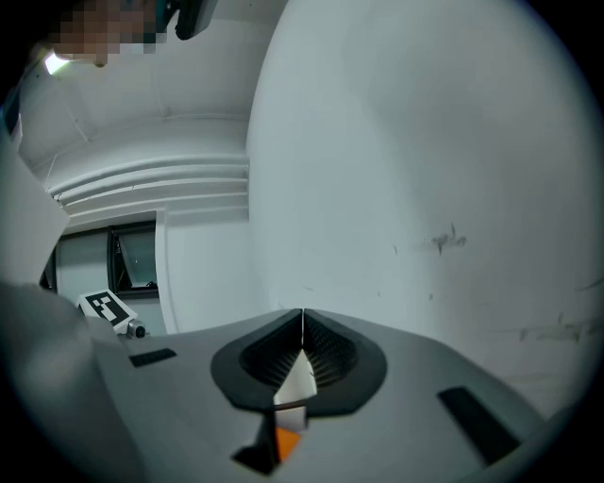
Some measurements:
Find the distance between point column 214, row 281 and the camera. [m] About 1.092 metres.
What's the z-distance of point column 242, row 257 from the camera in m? Somewhere near 1.230 metres.
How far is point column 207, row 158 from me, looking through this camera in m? Maybe 0.902 metres.
